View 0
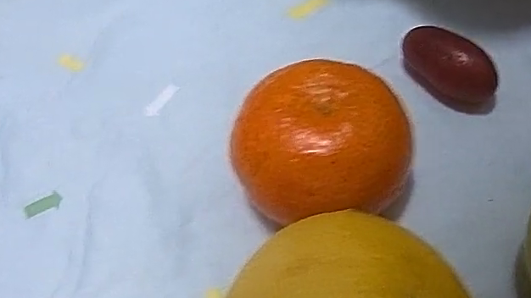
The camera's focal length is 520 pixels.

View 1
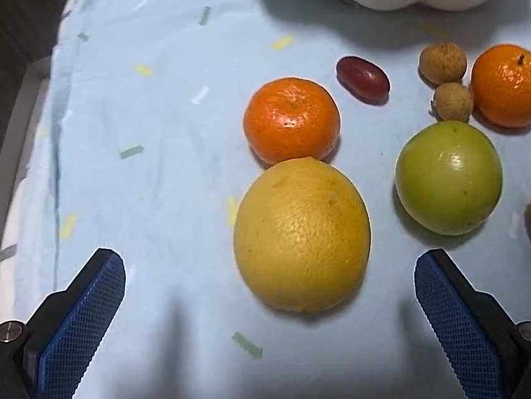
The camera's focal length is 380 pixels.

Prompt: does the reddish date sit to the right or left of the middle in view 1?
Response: right

